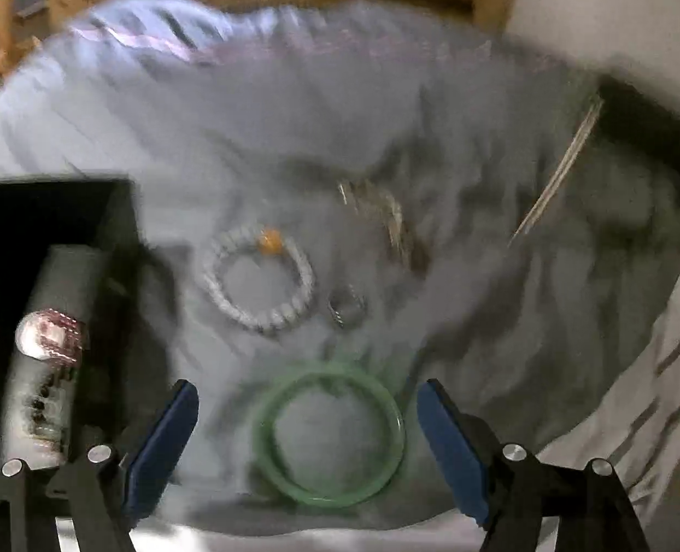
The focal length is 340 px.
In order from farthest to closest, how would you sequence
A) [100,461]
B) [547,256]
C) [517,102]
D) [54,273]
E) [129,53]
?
[517,102] > [129,53] > [547,256] > [54,273] > [100,461]

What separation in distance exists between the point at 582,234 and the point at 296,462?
304 mm

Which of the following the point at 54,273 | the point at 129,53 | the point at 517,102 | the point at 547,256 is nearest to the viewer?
the point at 54,273

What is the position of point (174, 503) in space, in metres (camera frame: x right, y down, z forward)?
(-0.073, 0.101, 0.113)

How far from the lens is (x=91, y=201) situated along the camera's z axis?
6.23 inches

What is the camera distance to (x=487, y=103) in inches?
14.38

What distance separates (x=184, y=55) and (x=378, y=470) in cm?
48.8

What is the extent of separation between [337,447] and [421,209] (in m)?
0.18

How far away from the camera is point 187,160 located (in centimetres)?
23.6

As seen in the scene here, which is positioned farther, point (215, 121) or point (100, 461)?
point (215, 121)

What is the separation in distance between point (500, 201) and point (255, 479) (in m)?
0.28

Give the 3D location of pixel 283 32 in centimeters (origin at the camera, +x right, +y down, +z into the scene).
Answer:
(-7.5, -37.5, 41.3)

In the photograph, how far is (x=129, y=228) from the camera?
0.17 metres

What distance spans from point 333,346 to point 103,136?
0.854ft

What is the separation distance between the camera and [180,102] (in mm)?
276

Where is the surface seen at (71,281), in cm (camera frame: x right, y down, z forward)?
(-17.5, 0.0, 17.1)

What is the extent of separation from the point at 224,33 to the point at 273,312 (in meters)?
0.46

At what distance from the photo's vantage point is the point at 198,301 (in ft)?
0.60

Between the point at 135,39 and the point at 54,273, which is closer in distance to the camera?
the point at 54,273

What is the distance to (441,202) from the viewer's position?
258 millimetres

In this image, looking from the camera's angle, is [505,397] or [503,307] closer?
[505,397]

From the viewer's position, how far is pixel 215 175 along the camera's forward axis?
235 mm

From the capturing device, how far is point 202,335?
0.563 feet
